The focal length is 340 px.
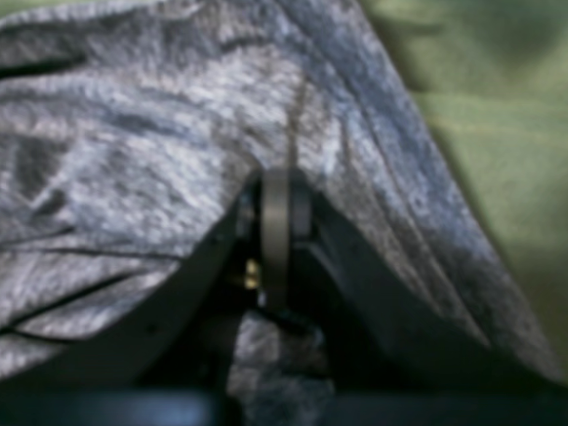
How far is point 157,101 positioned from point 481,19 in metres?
0.120

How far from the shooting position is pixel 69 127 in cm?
12.4

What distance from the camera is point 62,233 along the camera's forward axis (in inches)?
4.71

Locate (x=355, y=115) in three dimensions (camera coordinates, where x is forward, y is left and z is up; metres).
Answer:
(0.113, -0.024, 0.033)

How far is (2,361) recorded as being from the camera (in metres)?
0.116

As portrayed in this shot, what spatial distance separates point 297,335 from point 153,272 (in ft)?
0.176

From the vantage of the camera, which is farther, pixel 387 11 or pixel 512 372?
pixel 387 11

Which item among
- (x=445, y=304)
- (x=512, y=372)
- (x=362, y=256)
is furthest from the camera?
(x=445, y=304)

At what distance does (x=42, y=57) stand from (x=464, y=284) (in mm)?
168

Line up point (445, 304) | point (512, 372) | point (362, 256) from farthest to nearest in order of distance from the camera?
point (445, 304) → point (362, 256) → point (512, 372)

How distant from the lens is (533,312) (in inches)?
4.49

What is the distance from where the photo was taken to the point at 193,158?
0.375ft

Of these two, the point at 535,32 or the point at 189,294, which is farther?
the point at 535,32

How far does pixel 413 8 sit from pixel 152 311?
0.433 feet

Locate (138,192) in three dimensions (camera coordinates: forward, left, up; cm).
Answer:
(11.5, 5.0, 0.7)

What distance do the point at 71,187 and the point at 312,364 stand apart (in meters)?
0.101

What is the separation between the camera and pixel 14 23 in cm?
11.5

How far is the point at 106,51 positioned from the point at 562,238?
175mm

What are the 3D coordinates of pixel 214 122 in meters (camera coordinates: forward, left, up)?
(0.116, 0.024, 0.031)

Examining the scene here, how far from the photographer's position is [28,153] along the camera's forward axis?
120 mm

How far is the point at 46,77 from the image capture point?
4.84 inches

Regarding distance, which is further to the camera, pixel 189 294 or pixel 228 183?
pixel 228 183

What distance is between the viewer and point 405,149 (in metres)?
0.117
